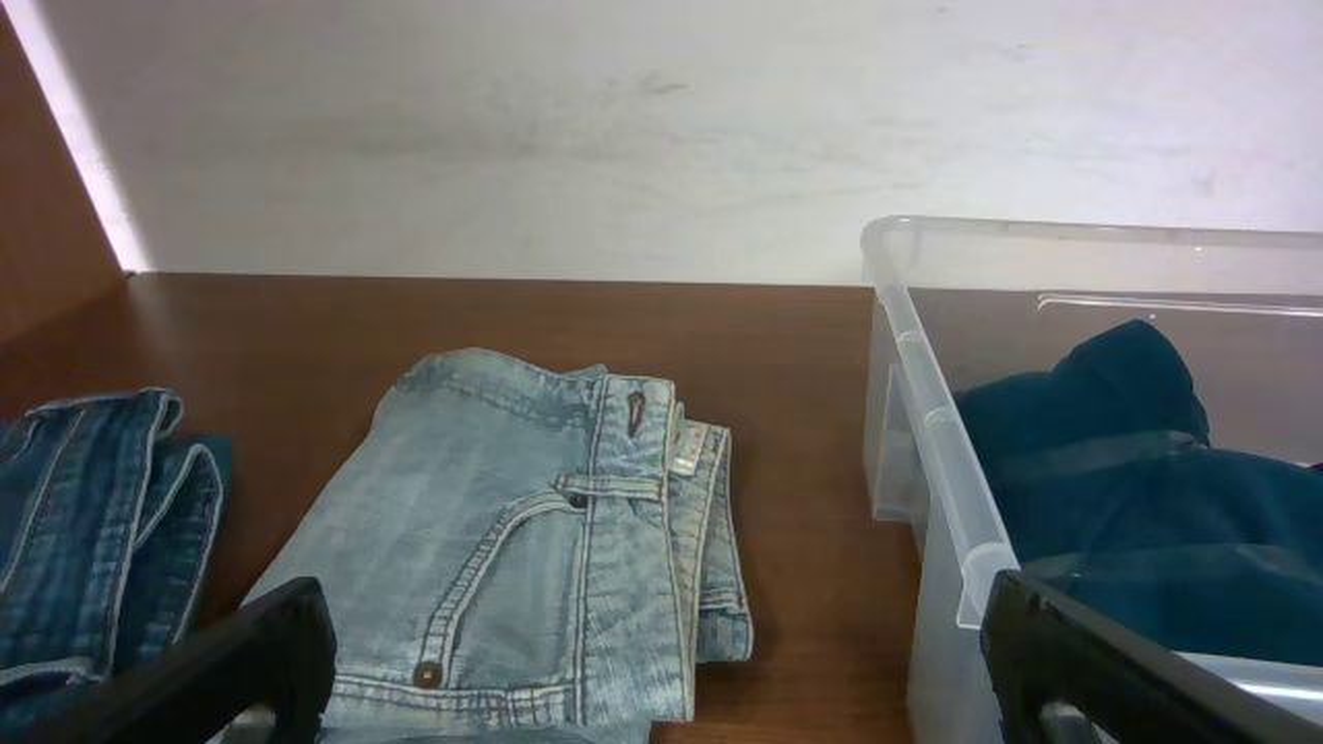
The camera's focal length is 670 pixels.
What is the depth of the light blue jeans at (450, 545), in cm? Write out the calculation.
Actual size ≈ 19.7 cm
Endpoints: (286, 545), (734, 545)
Size in the image = 734 - 286 = 448 px
Distance from the camera = focal length × actual size / size in the image = 670 × 19.7 / 448 = 29.5 cm
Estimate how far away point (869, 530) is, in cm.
34.9
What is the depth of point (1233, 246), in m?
0.331
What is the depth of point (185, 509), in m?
0.309
